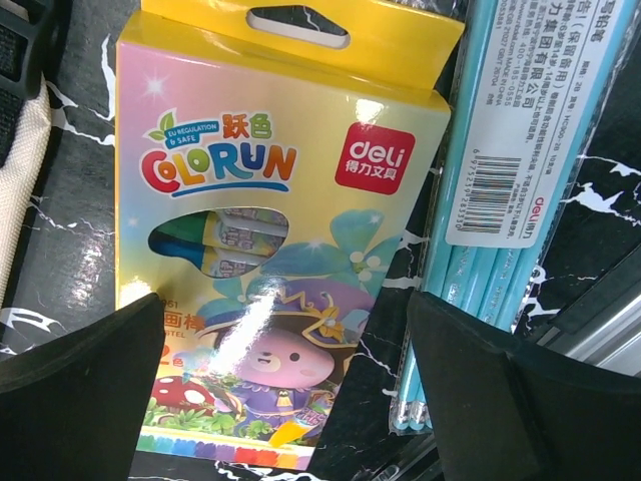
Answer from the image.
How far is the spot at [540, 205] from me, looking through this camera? Depth: 14.0cm.
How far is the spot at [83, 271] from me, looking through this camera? Depth: 15.8cm.
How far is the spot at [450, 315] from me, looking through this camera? Depth: 11.9cm.
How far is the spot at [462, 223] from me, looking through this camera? Depth: 14.3cm.
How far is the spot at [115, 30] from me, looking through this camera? Depth: 11.7cm.
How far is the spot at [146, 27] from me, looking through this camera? Depth: 10.3cm.
